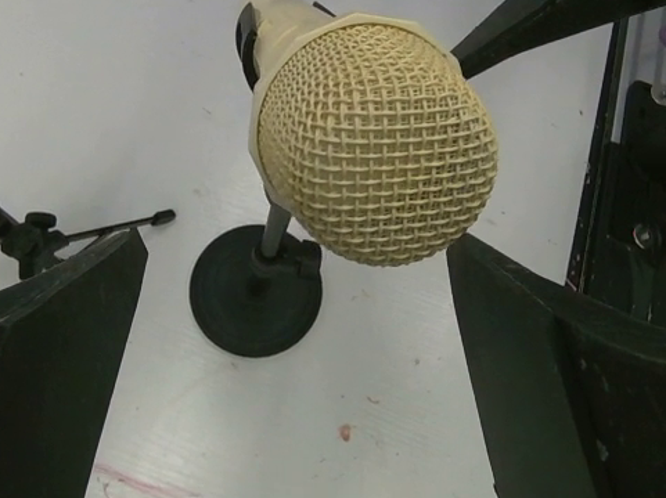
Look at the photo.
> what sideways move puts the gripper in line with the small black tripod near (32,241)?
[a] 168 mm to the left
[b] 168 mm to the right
[a]
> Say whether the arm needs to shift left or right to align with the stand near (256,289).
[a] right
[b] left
[b]
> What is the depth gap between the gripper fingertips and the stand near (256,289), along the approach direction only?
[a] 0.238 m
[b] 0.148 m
[b]
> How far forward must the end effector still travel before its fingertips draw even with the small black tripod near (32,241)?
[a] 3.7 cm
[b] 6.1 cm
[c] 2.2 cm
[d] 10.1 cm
[d]
